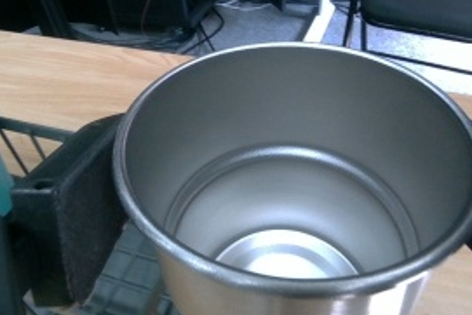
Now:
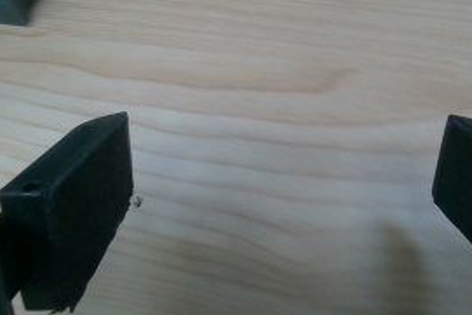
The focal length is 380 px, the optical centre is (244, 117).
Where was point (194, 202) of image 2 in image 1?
out of view
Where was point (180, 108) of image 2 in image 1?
out of view
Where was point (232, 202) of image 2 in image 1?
out of view
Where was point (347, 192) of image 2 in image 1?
out of view
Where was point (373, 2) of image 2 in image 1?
out of view
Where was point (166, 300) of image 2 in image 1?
out of view
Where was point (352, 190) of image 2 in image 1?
out of view
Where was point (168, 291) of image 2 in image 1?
out of view
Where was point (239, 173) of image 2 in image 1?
out of view
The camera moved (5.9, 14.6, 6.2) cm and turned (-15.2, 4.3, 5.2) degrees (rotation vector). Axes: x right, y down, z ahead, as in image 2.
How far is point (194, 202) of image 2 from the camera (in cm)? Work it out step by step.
In image 1: out of view, so can't triangulate
Depth: about 12.1 cm
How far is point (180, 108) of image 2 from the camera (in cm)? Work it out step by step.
In image 1: out of view, so can't triangulate
Depth: about 14.2 cm
